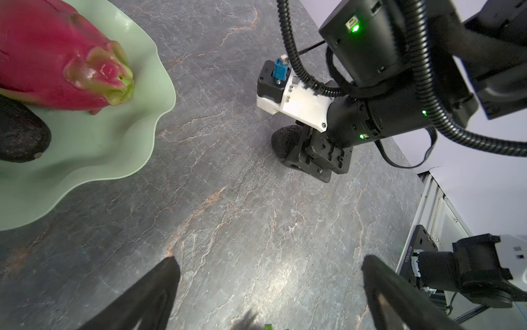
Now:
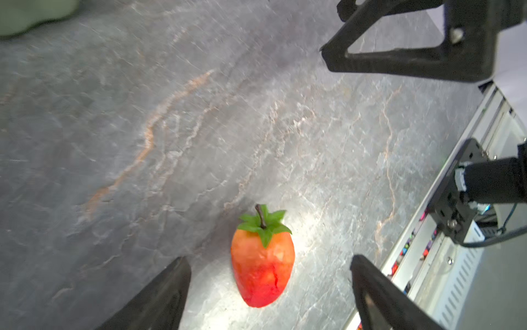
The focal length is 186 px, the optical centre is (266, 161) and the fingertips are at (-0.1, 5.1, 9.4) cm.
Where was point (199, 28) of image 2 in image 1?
[215, 149]
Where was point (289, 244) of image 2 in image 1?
out of view
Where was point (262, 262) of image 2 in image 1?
out of view
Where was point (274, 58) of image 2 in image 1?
[273, 171]
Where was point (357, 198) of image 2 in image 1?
[340, 295]
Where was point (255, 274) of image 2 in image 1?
out of view
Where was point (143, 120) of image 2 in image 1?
[165, 243]
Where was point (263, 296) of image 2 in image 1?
out of view
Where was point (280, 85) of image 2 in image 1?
[278, 194]
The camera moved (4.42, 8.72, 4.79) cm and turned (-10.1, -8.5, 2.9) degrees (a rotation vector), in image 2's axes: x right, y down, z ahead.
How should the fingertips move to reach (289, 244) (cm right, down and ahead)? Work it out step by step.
Same point in image 1: out of view, so can't triangulate
Depth: about 15.1 cm
Right of the camera: about 1.9 cm
Down from the camera: about 6.3 cm
From the fingertips = (right, down, depth) - fingertips = (1.9, 6.3, 15.1) - (-0.1, 5.1, 9.4) = (2.0, 1.2, 5.7) cm
Is that point where the fingertips would close? no
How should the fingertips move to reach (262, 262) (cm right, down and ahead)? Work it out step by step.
Same point in image 1: out of view, so can't triangulate
Depth: about 13.9 cm
Right of the camera: about -0.3 cm
Down from the camera: about 7.0 cm
From the fingertips = (right, down, depth) - fingertips = (-0.3, 7.0, 13.9) - (-0.1, 5.1, 9.4) = (-0.2, 1.9, 4.5) cm
Is that point where the fingertips would close? no
